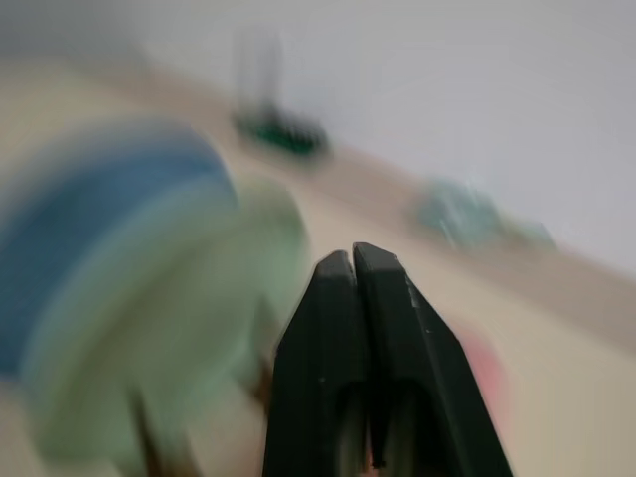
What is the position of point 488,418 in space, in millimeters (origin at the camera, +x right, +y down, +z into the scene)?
(26, 26, 57)

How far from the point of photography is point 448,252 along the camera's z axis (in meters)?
0.548

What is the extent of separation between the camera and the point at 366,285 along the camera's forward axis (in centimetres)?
7.5

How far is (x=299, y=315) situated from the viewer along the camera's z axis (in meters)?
0.069

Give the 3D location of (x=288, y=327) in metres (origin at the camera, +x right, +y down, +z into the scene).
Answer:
(-0.004, 0.016, 0.069)

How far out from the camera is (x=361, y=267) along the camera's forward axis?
81 millimetres

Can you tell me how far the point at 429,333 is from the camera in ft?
0.213

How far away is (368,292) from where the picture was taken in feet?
0.240

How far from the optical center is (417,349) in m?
0.061

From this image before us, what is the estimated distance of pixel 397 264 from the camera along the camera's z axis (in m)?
0.079

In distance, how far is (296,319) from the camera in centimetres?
6.9

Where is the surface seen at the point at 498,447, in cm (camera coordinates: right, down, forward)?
(2.6, 2.9, 5.4)
